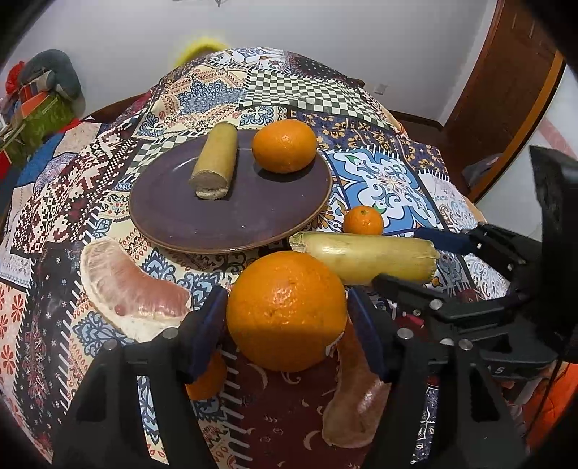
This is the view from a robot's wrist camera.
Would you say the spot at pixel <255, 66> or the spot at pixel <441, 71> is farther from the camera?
That would be the spot at pixel <441, 71>.
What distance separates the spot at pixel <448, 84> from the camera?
The camera is 127.0 centimeters from the spot at pixel <448, 84>.
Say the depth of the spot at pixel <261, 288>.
About 9.6 centimeters.
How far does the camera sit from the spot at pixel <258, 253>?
It's about 16.6 centimeters away.
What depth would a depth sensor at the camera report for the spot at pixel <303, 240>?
About 14.7 centimeters from the camera.
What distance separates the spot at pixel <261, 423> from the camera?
9.2 centimeters from the camera.
